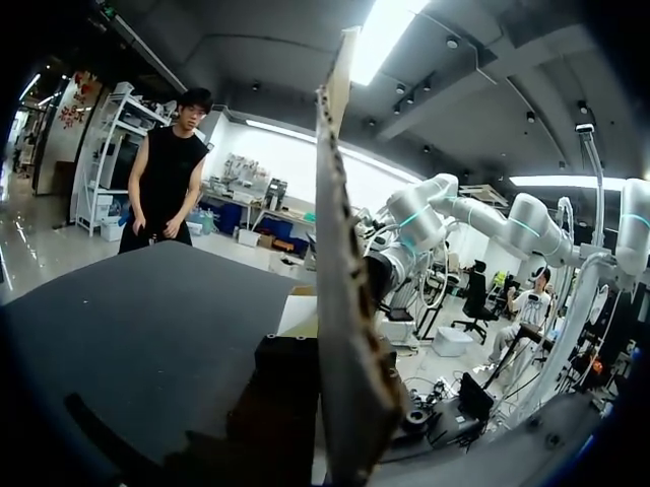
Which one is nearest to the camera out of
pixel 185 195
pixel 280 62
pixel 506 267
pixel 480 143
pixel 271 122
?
pixel 185 195

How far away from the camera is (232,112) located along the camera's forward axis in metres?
3.937

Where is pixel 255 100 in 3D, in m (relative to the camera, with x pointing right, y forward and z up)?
(-1.600, 3.907, 3.081)

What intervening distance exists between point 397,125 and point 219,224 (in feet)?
13.137

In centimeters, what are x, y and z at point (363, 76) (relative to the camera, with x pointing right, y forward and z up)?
(36.9, 170.7, 164.6)

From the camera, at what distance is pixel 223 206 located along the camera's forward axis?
4.060m

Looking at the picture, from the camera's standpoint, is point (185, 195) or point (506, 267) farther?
point (506, 267)

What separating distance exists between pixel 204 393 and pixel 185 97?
1298mm

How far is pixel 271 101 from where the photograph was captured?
3964 millimetres

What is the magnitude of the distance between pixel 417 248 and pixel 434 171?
5.105m

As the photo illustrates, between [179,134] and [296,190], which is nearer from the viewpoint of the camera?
[179,134]

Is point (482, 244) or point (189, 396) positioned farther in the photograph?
point (482, 244)

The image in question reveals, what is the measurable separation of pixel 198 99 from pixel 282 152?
13.056ft

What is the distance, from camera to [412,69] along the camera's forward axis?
6.812 ft

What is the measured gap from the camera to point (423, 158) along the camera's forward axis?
4.602 metres

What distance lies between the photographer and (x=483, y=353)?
190.2 cm

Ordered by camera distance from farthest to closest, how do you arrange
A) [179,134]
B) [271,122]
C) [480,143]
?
[271,122] → [480,143] → [179,134]

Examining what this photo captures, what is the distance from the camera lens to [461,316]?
3407 mm

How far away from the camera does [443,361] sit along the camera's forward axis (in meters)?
1.656

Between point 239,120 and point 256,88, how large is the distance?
0.940 metres

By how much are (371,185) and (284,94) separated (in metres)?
2.981

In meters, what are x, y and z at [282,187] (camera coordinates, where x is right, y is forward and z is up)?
(-0.891, 4.206, 1.033)

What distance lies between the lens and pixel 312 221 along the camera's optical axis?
4.431 m
